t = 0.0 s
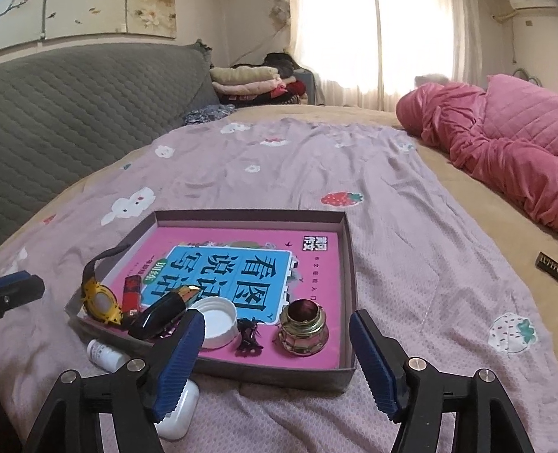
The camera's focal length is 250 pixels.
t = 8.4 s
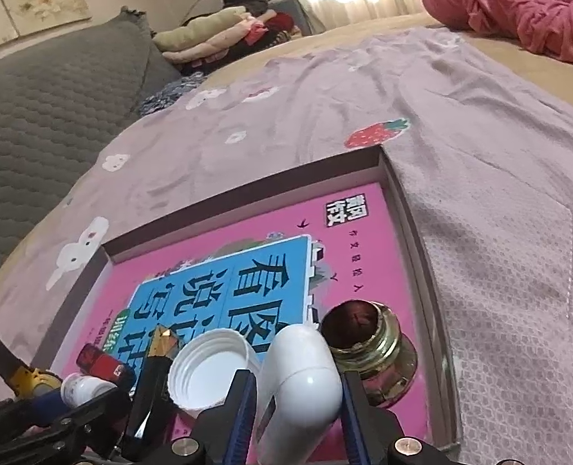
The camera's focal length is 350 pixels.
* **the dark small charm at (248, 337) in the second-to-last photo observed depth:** 0.19 metres
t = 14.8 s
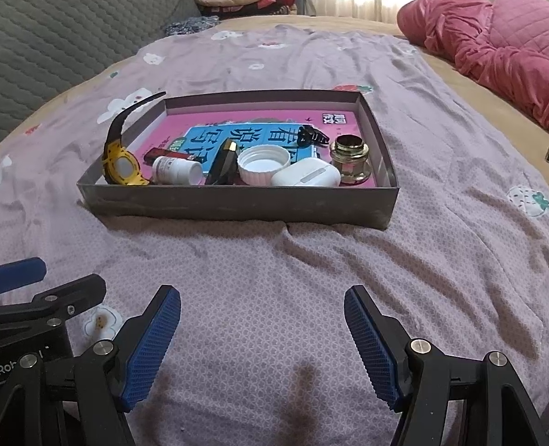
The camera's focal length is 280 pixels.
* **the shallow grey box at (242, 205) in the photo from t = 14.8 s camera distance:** 0.23 metres
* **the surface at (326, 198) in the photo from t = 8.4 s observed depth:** 0.28 metres
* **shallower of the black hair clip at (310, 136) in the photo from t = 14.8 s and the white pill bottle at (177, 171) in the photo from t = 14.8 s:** the white pill bottle
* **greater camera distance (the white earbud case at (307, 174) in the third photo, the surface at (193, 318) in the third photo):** the white earbud case at (307, 174) in the third photo
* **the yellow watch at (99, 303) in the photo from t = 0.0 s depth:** 0.21 metres
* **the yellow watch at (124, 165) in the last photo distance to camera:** 0.26 metres
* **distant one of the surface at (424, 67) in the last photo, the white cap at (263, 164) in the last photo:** the surface at (424, 67) in the last photo
